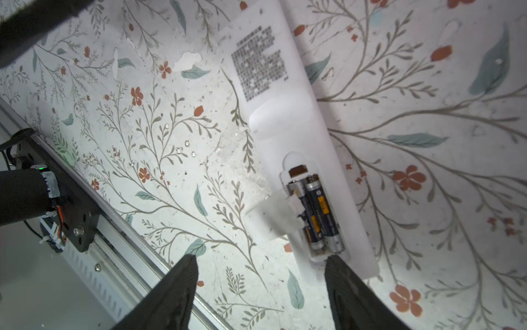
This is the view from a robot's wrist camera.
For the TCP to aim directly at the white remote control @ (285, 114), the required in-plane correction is 0.02 m right and 0.06 m up.
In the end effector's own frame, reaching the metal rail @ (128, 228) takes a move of 0.16 m left, 0.08 m down and 0.10 m forward.
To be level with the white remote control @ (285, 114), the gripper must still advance 0.06 m.
